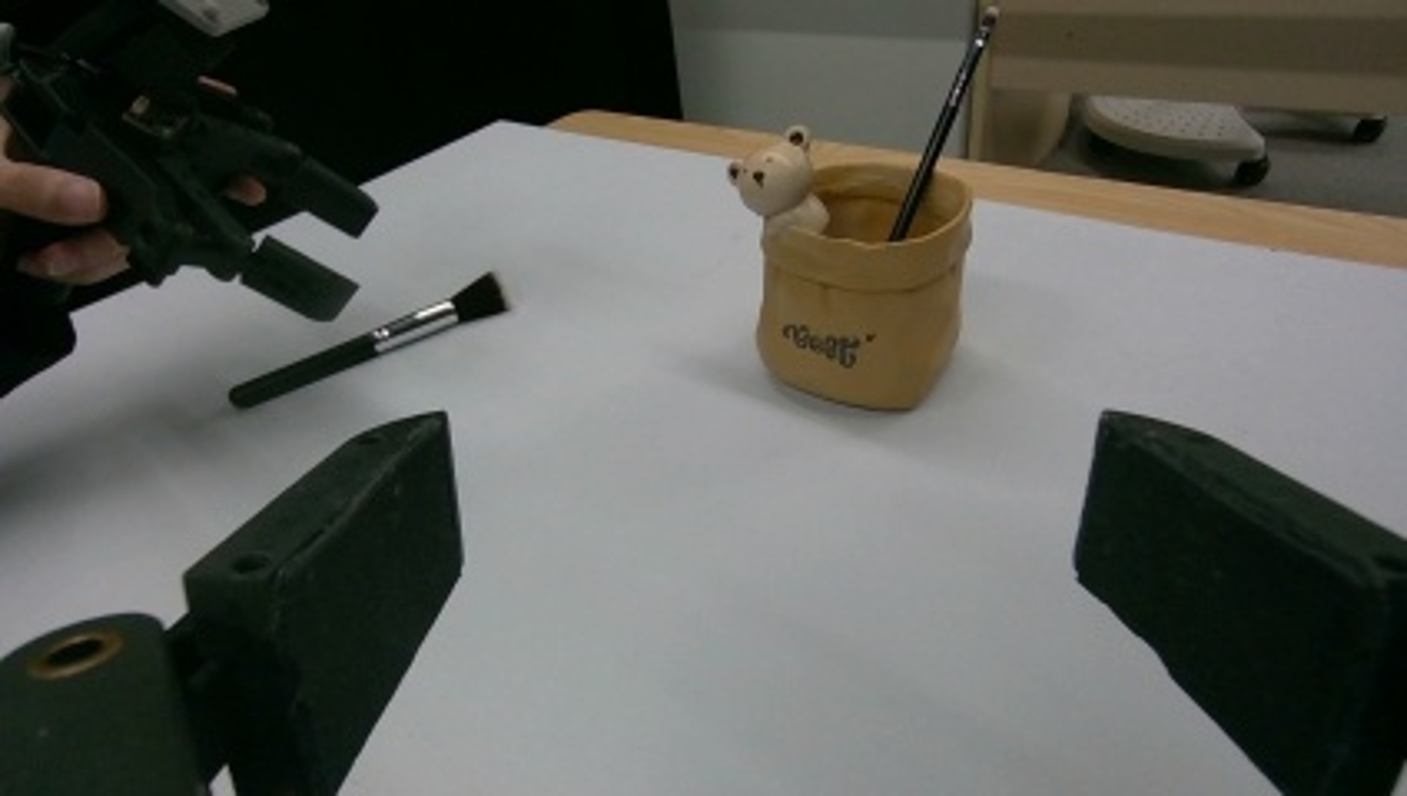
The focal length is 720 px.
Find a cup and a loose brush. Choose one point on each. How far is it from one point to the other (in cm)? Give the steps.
Cup: pixel (864, 296), depth ≈ 25.7 cm
Loose brush: pixel (376, 343), depth ≈ 38.0 cm
Gap across the image ≈ 23.0 cm
Depth gap = 38.0 − 25.7 = 12.3 cm
Straight-line distance = √(gap across the image² + depth gap²) = √(23.0² + 12.3²) = 26.1 cm
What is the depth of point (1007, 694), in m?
0.196
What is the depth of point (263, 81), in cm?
115.9
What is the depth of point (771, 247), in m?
0.272
